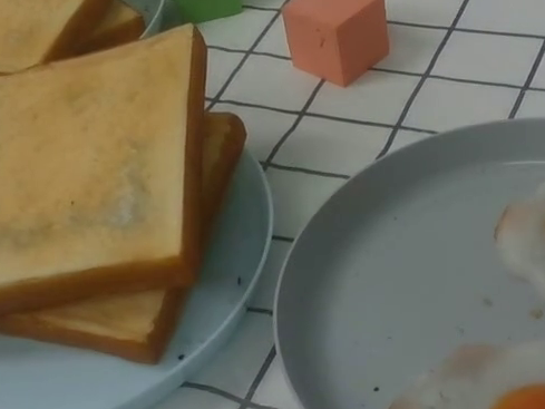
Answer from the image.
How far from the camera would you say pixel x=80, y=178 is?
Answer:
39.7 cm.
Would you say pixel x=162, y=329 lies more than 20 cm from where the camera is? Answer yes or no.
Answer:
Yes.
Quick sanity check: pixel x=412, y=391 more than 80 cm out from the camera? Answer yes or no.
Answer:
No.
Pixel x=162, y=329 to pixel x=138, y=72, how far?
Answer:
10.8 cm.
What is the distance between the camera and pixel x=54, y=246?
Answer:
38.1 cm.
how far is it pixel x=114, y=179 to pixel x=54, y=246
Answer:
3.4 cm.
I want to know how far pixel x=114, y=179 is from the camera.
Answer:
39.0 cm.
